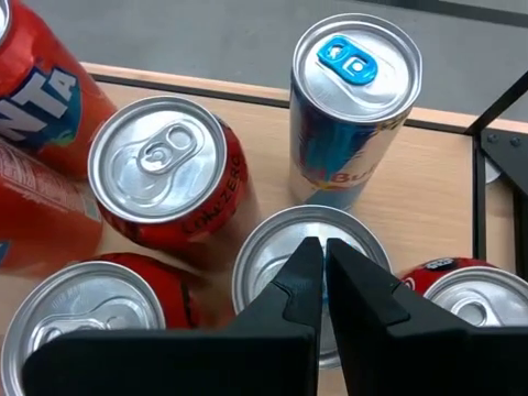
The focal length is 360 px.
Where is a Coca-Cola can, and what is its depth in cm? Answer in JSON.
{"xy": [167, 161], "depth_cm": 13.7}
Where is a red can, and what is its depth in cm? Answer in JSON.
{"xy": [23, 88], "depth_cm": 16.8}
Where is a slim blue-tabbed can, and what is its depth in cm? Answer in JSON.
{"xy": [358, 69], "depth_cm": 13.8}
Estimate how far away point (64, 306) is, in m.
0.12
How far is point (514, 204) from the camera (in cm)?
30.6
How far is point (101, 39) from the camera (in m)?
1.32
